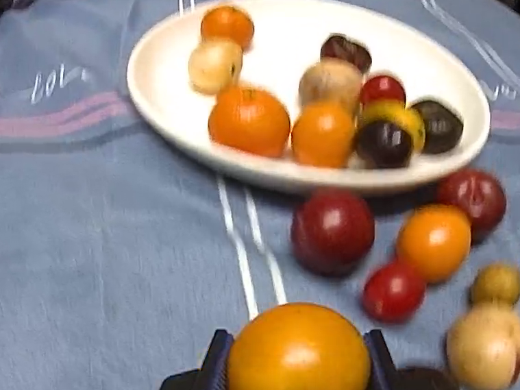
Operator: With pixel columns counted from the left edge, is the small red tomato at (392, 290)'s column minus the centre column negative or positive?
Robot: positive
Operator: If this photo were rotated a quarter turn clockwise, which part would the white oval plate at (173, 100) end up in, top or bottom?
Robot: top
Operator: Panning a tight window horizontally from the orange-yellow fruit at (298, 379) toward the small red tomato at (392, 290): is that a pan to the right or left?
Robot: right
